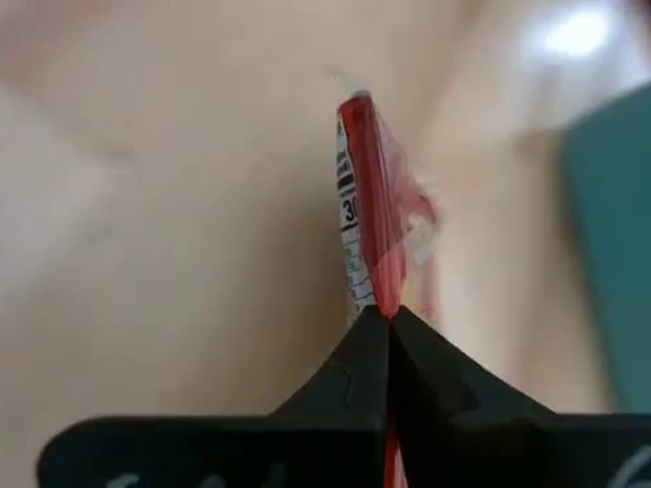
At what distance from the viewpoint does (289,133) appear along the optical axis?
170 mm

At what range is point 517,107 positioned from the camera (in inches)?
10.56

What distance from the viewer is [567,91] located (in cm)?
31.1

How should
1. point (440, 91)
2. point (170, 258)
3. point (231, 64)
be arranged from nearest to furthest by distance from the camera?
point (170, 258)
point (231, 64)
point (440, 91)

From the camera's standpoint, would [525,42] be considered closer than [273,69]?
No

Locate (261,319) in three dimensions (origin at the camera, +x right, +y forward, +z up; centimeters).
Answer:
(-2.2, 15.3, -2.6)

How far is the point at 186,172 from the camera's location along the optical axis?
145mm

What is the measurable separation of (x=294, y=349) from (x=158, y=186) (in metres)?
0.07

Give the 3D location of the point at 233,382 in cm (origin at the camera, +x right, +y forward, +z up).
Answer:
(-3.0, 14.5, -4.6)

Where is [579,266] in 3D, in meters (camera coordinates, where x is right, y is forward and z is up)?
(0.171, 0.285, -0.015)

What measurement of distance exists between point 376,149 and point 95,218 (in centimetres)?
8.2

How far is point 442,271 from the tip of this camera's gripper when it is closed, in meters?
0.11

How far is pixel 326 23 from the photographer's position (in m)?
0.19

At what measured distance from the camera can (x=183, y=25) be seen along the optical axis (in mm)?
152

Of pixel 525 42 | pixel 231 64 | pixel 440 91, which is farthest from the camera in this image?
pixel 525 42

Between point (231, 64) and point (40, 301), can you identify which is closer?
point (40, 301)

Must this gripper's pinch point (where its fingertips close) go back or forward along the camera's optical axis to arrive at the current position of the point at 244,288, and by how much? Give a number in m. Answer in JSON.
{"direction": "forward", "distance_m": 0.043}

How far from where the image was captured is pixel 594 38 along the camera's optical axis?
1.165 feet

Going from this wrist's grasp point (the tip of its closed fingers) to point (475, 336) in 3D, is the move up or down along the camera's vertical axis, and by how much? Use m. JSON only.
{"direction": "down", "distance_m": 0.028}

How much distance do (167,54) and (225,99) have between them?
0.074 feet

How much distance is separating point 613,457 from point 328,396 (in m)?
0.04

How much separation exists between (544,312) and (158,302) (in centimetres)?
22.0

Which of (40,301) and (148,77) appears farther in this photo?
(148,77)

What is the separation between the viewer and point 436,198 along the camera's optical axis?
213mm

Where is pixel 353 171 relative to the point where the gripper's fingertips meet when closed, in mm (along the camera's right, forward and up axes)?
(-9, 7, 38)

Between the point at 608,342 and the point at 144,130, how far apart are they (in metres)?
0.30

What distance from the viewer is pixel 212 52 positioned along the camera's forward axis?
15.6 centimetres
